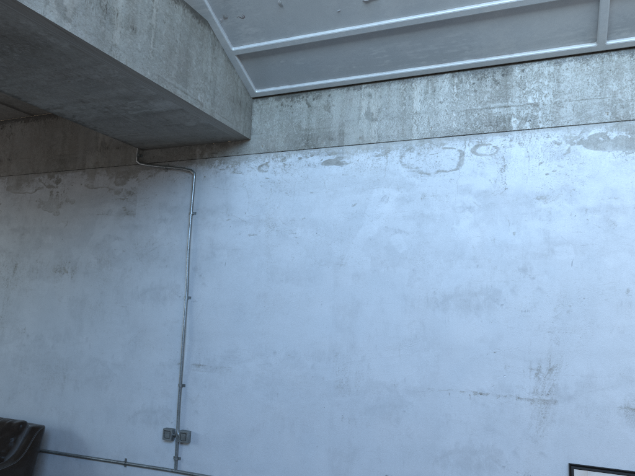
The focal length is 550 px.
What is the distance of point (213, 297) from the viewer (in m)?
4.40

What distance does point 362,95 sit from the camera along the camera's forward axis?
4.13 m

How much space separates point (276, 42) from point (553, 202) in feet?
7.24

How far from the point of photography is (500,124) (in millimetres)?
3712

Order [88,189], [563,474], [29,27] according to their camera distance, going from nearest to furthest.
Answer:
[29,27]
[563,474]
[88,189]

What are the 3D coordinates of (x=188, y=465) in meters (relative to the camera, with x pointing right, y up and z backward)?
(-1.01, -1.77, -4.29)

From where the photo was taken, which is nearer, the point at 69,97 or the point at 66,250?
the point at 69,97

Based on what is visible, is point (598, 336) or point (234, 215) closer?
point (598, 336)

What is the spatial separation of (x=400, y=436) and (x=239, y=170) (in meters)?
2.36

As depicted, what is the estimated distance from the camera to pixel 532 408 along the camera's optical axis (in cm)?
341

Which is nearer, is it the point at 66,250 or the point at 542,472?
the point at 542,472

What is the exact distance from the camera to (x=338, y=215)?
4080 millimetres

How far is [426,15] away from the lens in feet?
11.6

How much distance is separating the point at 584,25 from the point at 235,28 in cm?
232

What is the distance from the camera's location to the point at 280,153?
434cm

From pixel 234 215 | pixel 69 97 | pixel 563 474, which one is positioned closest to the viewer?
pixel 563 474

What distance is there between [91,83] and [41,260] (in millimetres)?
2435

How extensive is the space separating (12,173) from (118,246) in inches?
63.6

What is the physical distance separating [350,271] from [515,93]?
1661 mm

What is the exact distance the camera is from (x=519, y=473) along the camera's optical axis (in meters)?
3.39

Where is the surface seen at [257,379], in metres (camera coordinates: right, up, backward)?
(-0.45, -1.07, -4.16)

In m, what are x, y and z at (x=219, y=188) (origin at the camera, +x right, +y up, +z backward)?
(-0.81, 0.41, -4.52)

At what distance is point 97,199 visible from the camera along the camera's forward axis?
197 inches
